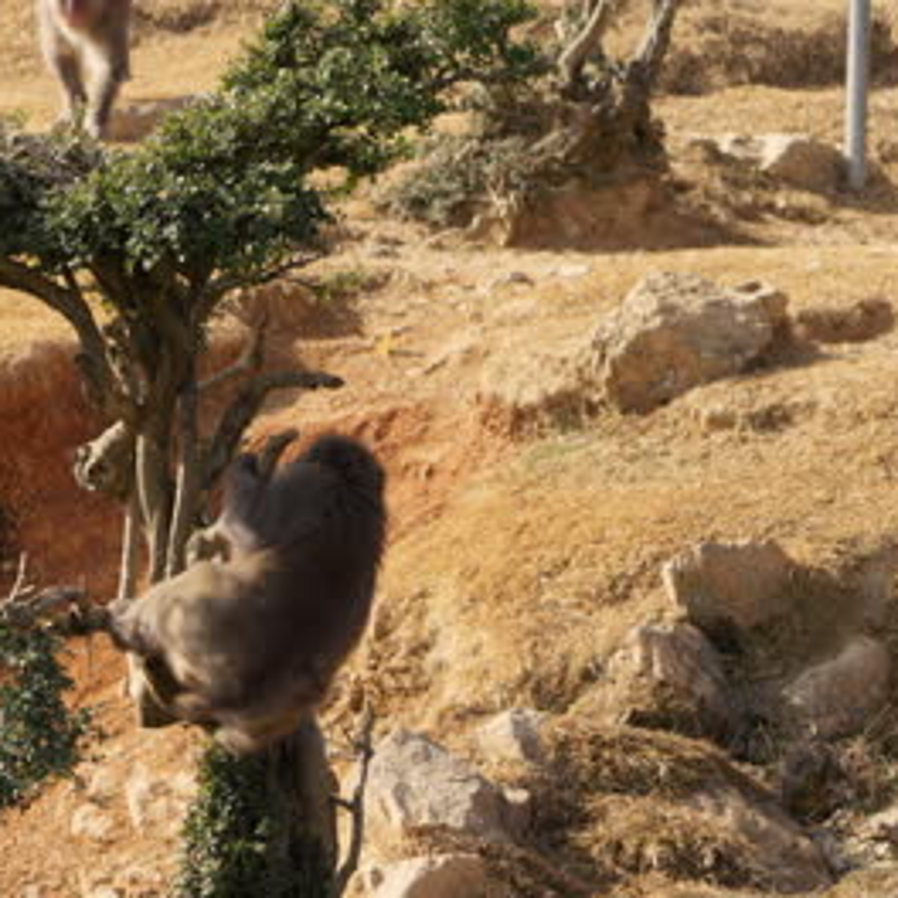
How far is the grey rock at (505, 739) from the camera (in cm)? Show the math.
Opposite edges: (475, 736), (543, 736)
Physical size: about 33.7 cm
Size in the image = 543 - 475 = 68 px
Focal length: about 1900 px
Depth = focal length * physical size / size in the image = 1900 * 33.7 / 68 = 941.6 cm
